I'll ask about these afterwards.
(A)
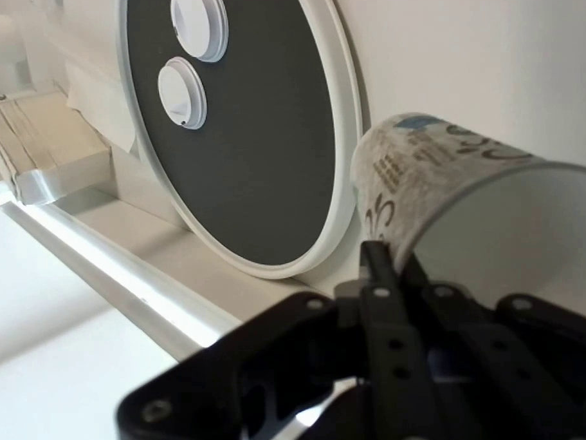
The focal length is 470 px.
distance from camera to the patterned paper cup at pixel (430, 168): 162 mm
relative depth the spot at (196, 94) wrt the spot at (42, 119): -445 mm
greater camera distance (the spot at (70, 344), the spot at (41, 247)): The spot at (41, 247)
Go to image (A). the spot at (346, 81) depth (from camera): 417 mm
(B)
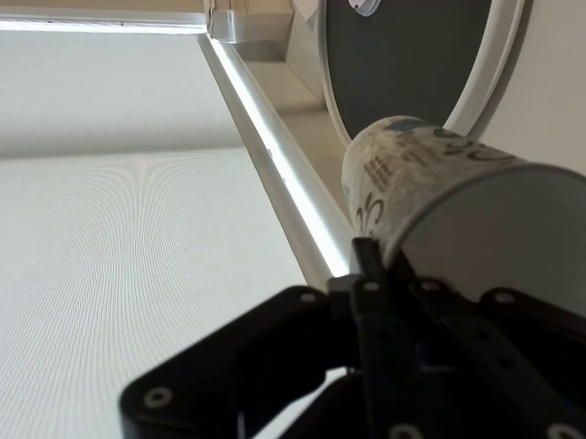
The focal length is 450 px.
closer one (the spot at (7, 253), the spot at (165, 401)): The spot at (165, 401)
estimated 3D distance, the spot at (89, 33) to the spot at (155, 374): 1527 mm
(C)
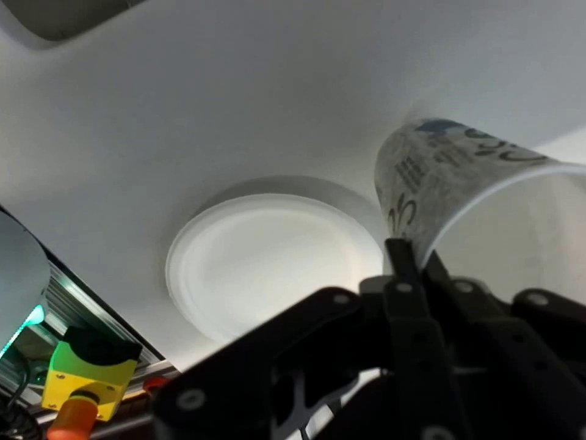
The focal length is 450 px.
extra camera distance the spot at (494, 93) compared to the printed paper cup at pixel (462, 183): 98 mm
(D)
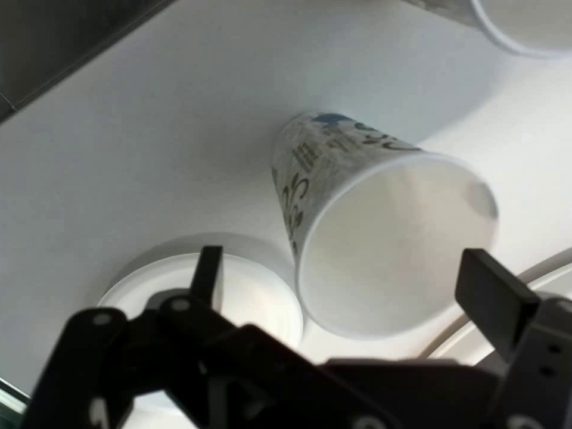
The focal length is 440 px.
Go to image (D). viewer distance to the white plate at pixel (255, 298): 317 mm
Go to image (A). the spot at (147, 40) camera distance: 664 mm
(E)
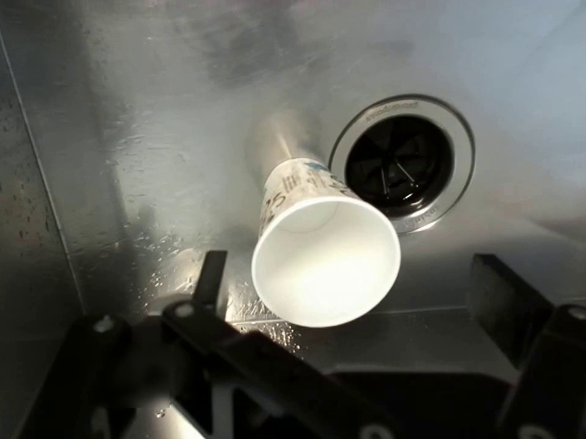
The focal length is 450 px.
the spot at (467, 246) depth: 401 mm
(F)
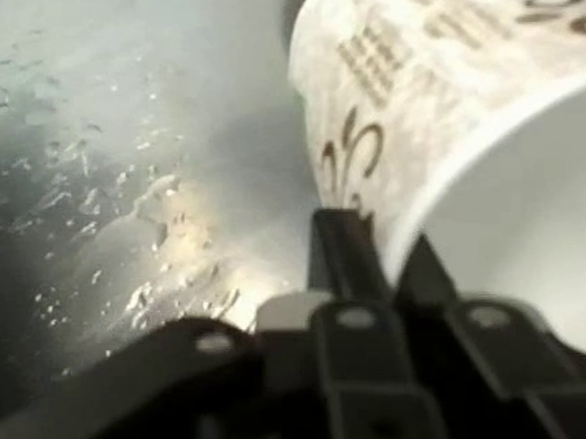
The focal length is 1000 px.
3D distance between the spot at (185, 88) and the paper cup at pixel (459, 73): 130 mm
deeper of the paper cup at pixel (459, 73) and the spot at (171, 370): The paper cup at pixel (459, 73)
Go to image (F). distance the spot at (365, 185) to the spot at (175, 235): 146 mm
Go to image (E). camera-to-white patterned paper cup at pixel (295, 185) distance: 282 mm
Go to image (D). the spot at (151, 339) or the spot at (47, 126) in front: The spot at (151, 339)
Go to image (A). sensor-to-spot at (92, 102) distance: 966 mm
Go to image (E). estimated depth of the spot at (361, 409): 75 mm
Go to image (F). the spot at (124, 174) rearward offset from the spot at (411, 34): 110 mm
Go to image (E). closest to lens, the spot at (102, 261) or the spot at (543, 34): The spot at (543, 34)
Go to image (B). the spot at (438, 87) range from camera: 510 mm
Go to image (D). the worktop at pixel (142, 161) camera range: 251 mm
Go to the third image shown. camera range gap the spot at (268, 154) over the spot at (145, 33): 39 mm
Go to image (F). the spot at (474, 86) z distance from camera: 152 mm
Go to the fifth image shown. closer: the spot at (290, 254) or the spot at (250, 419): The spot at (250, 419)
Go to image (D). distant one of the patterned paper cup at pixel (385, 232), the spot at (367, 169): The patterned paper cup at pixel (385, 232)
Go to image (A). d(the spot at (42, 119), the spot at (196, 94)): 621 mm
